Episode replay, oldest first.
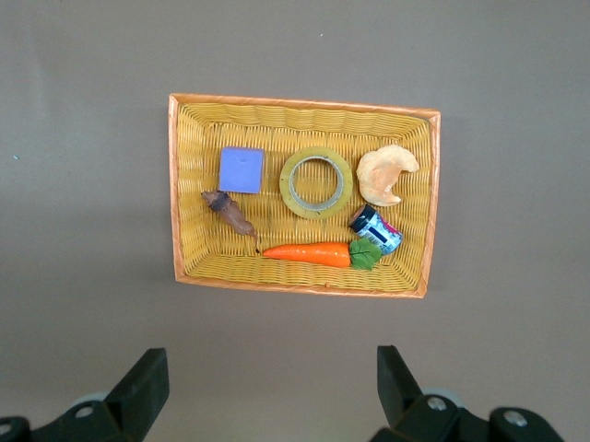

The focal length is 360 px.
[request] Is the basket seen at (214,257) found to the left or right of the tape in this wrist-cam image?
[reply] Left.
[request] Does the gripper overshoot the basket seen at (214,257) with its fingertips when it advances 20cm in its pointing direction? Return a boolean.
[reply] False
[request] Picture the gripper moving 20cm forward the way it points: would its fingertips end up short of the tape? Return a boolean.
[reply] True
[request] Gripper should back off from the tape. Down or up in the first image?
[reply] Down.
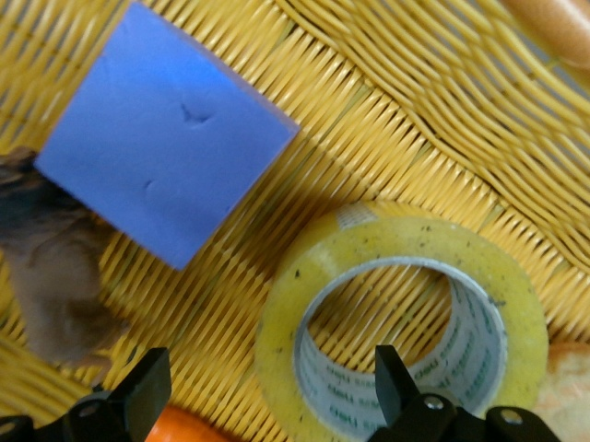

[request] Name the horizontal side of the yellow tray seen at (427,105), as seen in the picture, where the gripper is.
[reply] Left.
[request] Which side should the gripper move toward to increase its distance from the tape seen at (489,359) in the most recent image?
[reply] Left.
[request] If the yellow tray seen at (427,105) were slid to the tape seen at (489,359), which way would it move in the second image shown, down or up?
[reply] Down.
